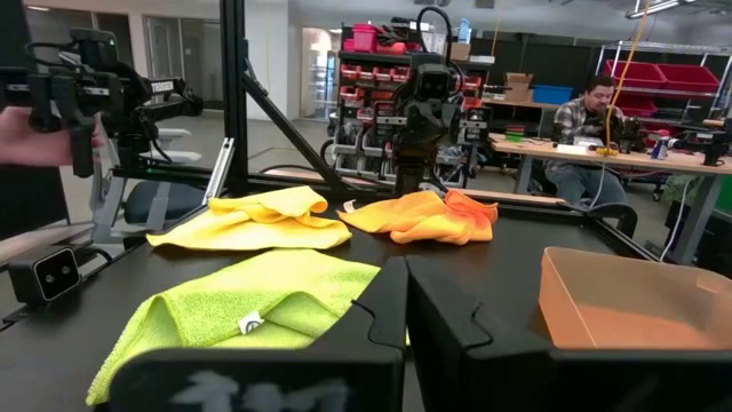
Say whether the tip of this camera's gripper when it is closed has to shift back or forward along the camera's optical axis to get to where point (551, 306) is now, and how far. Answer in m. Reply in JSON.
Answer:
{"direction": "forward", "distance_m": 0.277}

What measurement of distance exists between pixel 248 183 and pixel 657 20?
200.92 inches

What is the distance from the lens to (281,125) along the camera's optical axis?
2.402ft

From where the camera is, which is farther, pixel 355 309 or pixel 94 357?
pixel 94 357

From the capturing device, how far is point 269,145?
14.365 feet

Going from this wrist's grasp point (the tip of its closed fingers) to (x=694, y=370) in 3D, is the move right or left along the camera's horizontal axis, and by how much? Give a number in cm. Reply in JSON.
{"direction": "right", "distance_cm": 2.1}

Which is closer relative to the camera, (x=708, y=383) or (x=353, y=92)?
(x=708, y=383)

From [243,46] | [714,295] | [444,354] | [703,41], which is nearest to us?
[444,354]

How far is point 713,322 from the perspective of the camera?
1.292ft

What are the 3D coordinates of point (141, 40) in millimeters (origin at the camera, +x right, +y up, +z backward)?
(-2800, 2069, -4529)

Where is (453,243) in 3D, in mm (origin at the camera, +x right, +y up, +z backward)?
(136, -55, -594)

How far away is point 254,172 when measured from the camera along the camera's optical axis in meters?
0.829

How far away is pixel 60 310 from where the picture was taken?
1.182 ft

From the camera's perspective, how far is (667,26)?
4.007 m

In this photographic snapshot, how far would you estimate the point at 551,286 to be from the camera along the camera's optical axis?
390mm

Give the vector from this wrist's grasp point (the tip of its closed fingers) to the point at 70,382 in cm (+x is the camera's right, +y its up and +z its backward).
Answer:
(-24.1, -11.6, -17.4)

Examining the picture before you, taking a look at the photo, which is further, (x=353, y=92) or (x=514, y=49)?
(x=514, y=49)

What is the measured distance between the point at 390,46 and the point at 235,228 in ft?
9.368

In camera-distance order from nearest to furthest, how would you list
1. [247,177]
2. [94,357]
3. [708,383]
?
[708,383]
[94,357]
[247,177]

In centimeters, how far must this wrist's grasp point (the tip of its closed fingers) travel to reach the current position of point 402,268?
1.5

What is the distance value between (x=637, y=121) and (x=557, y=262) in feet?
7.846

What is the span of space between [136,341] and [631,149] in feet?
9.009

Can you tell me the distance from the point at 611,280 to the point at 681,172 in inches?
87.10

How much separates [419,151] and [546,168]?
2.094 m

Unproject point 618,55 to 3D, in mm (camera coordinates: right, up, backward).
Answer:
(2677, 1639, -3937)

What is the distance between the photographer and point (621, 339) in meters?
0.388

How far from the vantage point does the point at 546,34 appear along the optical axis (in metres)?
4.152
